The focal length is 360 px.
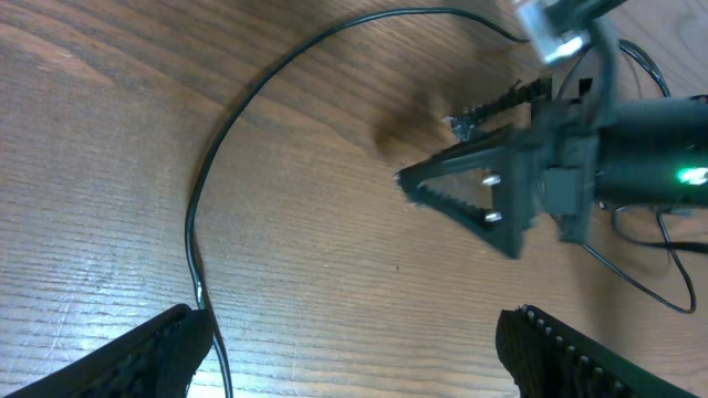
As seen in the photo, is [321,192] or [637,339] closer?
[321,192]

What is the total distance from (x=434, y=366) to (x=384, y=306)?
0.245 feet

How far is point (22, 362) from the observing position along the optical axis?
0.615 ft

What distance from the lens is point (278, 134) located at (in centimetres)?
23.9

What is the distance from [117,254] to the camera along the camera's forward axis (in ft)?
0.667

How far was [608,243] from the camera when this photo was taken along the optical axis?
393 millimetres

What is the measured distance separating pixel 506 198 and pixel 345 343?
0.530ft

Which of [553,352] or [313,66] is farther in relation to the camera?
[313,66]

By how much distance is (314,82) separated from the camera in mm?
248

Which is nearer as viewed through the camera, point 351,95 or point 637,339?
point 351,95

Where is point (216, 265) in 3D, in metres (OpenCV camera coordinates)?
(-0.088, 0.042, 0.226)

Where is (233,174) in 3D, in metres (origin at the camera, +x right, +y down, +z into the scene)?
(-0.078, -0.016, 0.228)

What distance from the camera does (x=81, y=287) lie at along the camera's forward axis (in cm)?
19.7

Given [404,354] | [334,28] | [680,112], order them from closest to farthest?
[680,112]
[334,28]
[404,354]

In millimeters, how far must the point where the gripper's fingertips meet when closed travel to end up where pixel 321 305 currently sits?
167

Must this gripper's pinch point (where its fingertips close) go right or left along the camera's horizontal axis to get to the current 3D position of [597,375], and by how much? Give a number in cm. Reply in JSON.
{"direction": "right", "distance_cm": 4.4}

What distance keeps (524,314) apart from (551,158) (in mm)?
106

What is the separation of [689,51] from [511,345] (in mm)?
567

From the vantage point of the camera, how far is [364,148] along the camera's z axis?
26.6cm

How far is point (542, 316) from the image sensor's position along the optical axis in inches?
3.27

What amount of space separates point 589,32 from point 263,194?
19.8cm

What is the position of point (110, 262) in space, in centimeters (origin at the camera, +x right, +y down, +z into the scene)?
(-14.0, 3.6, 20.2)

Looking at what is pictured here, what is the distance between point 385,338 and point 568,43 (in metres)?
0.227

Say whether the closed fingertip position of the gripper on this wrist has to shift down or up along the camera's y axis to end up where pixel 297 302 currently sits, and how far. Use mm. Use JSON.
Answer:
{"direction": "down", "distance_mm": 37}

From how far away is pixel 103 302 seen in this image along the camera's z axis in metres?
0.201

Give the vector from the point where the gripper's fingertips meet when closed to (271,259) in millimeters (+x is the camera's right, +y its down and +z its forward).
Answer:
(-56, 6, 145)

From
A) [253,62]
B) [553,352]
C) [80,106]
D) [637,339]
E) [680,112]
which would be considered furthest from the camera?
[637,339]
